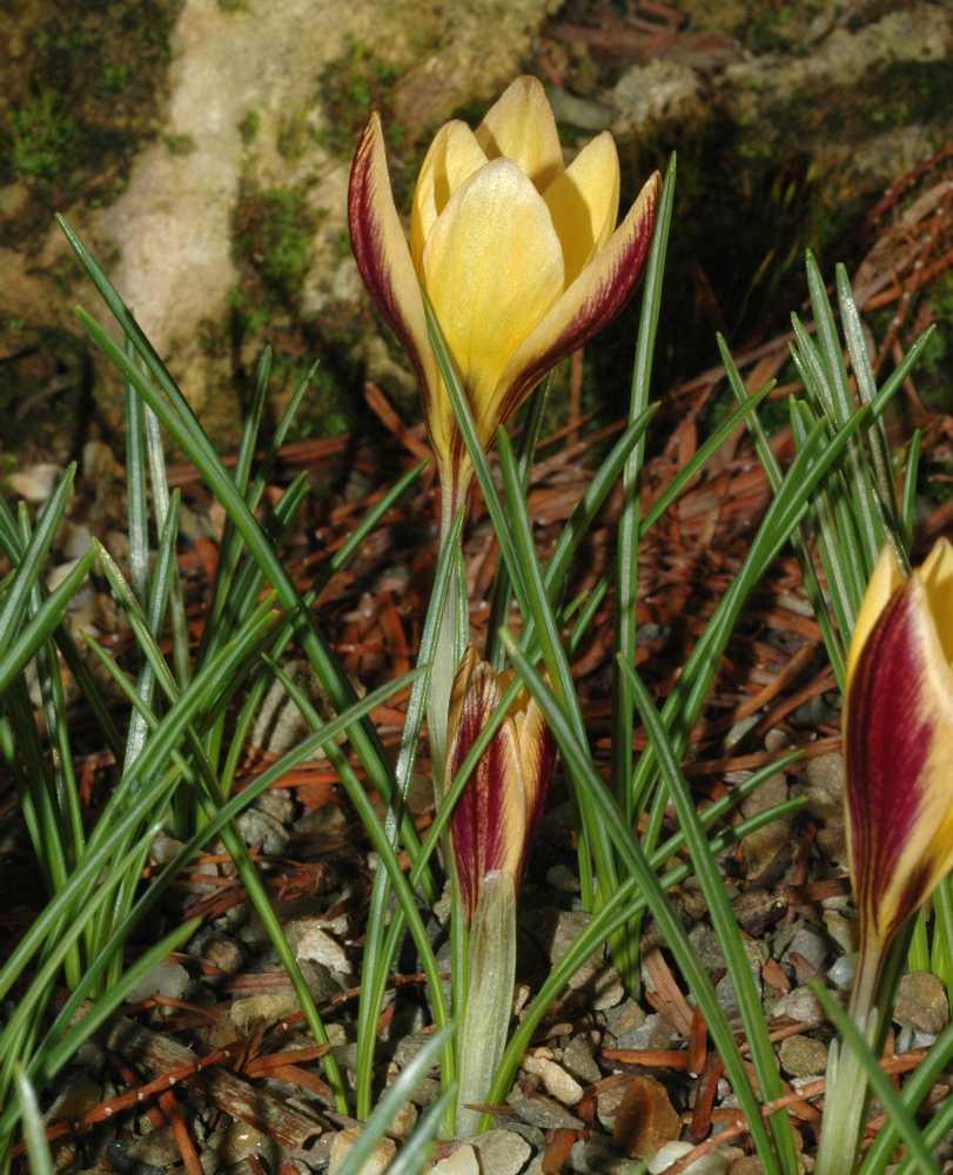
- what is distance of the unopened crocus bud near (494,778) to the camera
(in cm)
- 22.2 cm
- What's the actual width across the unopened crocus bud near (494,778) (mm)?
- 10 mm
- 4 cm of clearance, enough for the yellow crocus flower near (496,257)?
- yes
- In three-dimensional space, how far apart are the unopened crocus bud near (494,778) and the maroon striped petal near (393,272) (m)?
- 0.048 m
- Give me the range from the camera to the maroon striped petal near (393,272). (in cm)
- 22.7 cm
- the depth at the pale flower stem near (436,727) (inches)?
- 9.5 in
